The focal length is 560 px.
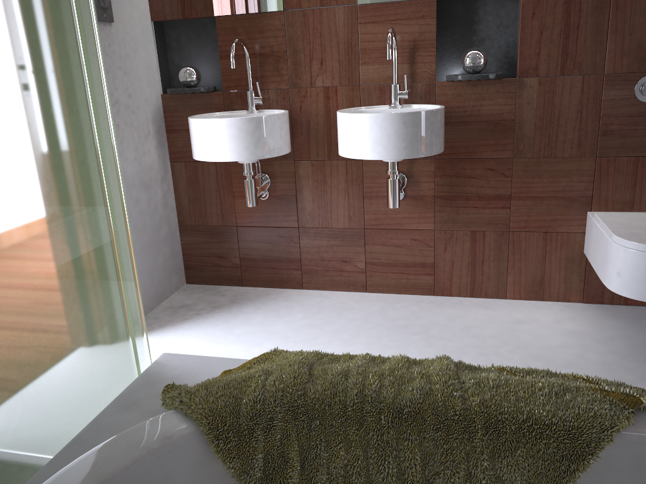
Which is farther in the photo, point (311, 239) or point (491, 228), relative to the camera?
point (311, 239)

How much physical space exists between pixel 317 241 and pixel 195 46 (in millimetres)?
1079

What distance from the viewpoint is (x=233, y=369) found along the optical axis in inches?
44.3

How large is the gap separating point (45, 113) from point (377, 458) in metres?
0.77

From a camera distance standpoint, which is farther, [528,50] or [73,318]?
[528,50]

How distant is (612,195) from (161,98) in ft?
6.61

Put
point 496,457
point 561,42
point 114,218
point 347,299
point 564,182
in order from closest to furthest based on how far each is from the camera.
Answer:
point 496,457, point 114,218, point 561,42, point 564,182, point 347,299

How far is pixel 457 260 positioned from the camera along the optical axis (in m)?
2.50

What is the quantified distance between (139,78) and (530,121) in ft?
5.46

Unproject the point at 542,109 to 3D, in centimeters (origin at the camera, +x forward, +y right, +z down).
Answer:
(223, 88, -53)

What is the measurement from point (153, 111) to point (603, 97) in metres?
1.90

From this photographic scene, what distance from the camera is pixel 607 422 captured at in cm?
84

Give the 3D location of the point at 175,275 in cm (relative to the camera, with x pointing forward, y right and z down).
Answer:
(279, -73, 17)

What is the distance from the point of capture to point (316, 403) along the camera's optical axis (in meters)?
0.93

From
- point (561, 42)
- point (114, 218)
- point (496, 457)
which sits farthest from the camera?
point (561, 42)

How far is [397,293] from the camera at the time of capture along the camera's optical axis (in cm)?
262

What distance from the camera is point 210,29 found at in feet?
8.47

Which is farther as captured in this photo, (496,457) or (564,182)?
(564,182)

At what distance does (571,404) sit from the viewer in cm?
87

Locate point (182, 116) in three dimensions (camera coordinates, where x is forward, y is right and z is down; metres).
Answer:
(2.62, -0.66, -0.59)

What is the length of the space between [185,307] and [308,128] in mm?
1000

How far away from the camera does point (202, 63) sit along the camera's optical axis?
8.66ft

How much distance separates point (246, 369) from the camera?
3.59 ft
